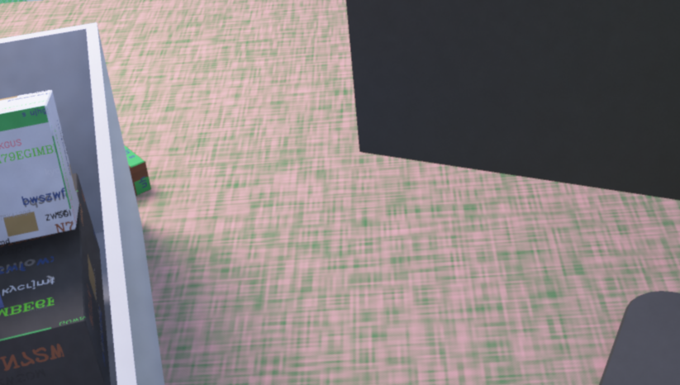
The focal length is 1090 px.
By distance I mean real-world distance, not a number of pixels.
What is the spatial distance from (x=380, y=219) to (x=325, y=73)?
263 millimetres

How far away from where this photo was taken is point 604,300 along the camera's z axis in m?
0.725

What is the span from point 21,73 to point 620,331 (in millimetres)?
442

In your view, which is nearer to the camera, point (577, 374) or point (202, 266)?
point (577, 374)

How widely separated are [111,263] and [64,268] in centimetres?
13.4

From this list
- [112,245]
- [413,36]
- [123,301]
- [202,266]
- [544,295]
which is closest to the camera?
[123,301]

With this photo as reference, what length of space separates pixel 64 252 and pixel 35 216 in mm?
30

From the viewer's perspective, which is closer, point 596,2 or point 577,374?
point 596,2

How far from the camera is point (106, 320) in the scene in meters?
0.749

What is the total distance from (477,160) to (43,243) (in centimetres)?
26.7

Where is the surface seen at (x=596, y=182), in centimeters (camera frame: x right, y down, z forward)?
(13.9, -0.5, 58.9)

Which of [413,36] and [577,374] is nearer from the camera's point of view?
[413,36]

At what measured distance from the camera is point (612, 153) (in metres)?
0.576

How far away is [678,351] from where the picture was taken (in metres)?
0.662

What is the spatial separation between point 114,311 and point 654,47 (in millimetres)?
288

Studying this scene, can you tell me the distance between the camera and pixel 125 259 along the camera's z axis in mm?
533

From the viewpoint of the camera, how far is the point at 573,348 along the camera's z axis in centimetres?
68.8

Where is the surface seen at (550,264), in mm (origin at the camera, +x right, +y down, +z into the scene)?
(148, 51, 763)

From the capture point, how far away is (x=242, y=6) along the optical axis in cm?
121.4

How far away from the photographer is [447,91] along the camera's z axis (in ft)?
1.962

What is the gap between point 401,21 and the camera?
587 mm

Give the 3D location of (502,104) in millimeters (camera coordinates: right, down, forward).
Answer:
(88, -48, 588)

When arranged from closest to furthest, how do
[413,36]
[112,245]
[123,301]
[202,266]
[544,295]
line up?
[123,301], [112,245], [413,36], [544,295], [202,266]
